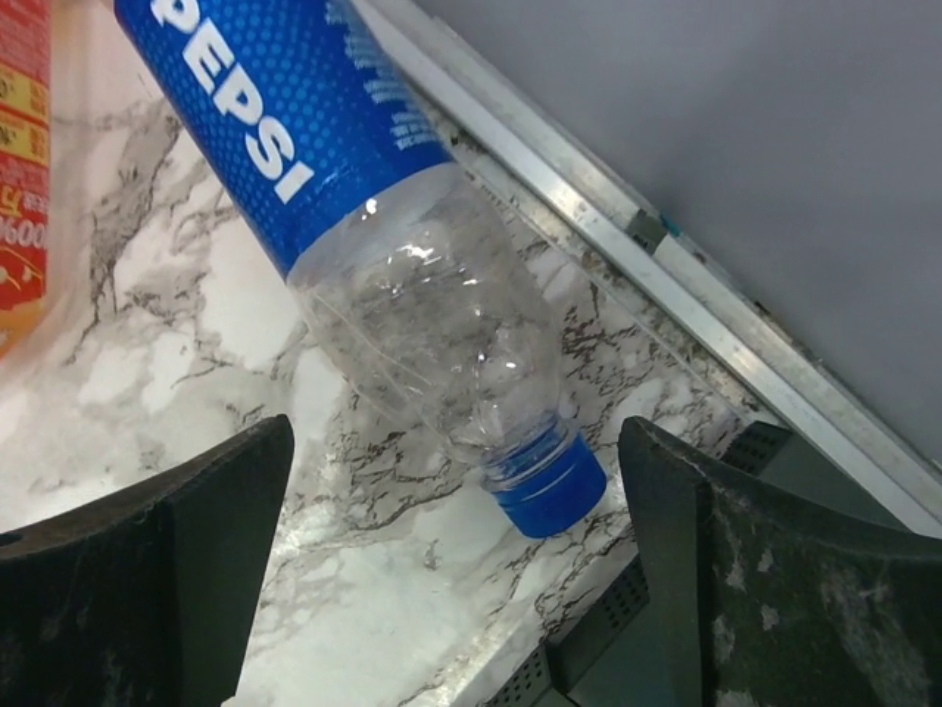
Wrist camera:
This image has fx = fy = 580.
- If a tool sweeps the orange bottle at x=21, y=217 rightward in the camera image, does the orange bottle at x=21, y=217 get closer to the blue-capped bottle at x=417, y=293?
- yes
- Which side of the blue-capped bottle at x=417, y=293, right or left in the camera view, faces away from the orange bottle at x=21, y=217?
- right
